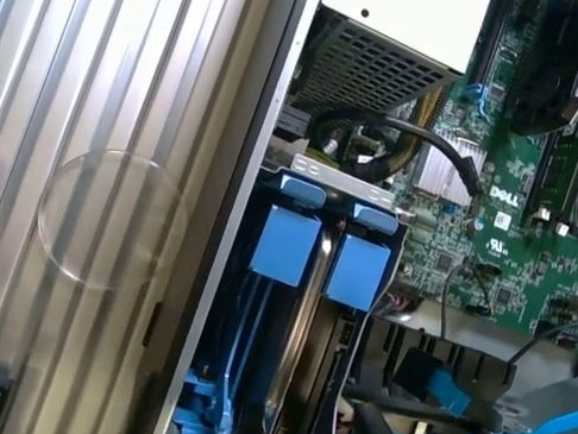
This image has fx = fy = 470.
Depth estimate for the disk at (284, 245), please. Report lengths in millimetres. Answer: The disk at (284, 245) sits about 179mm away.
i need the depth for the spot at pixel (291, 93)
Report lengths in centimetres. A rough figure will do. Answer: Around 21cm.
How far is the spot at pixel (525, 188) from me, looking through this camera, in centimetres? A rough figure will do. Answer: 37cm.
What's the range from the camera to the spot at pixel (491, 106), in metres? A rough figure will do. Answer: Roughly 0.36m.
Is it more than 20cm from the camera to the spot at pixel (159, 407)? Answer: No
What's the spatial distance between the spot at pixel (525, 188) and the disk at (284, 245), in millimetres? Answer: Around 268mm, point to point.
